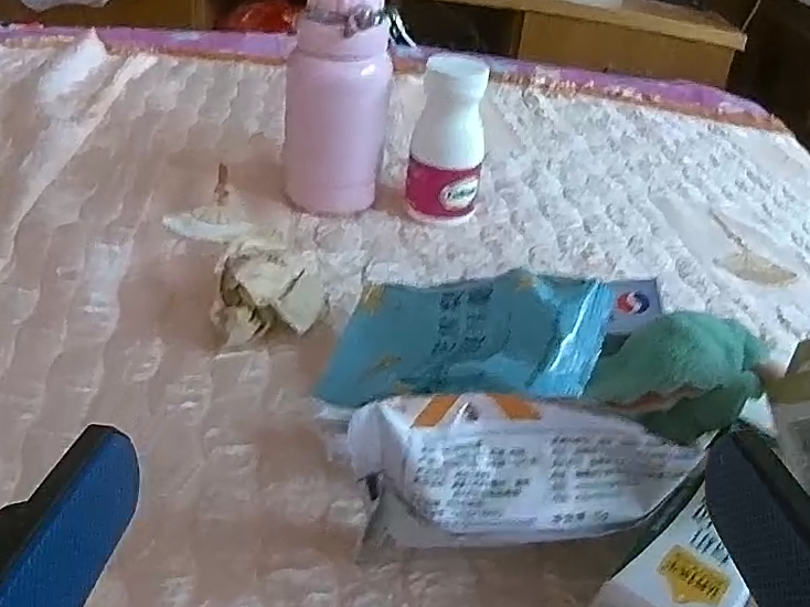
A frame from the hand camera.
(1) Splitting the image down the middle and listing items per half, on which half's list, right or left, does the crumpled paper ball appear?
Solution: left
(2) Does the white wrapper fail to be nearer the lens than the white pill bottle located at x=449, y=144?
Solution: no
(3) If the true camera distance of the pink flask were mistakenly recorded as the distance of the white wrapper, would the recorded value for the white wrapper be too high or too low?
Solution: too high
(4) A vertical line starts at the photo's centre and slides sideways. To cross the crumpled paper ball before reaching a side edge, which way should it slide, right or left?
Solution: left
